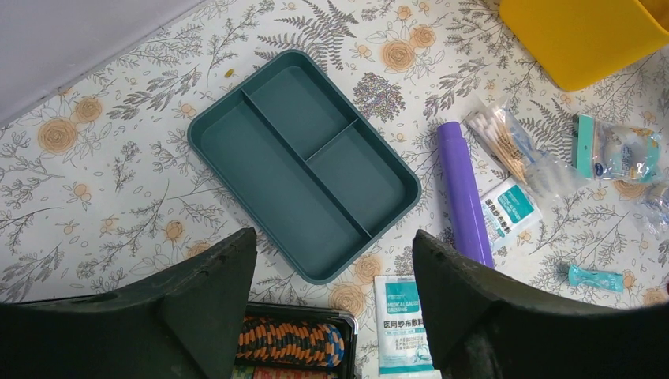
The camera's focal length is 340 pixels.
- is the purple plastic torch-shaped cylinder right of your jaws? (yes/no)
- Yes.
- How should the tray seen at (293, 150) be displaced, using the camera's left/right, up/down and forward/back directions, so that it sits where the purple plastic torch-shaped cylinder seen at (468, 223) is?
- 180 mm right; 75 mm down; 5 mm back.
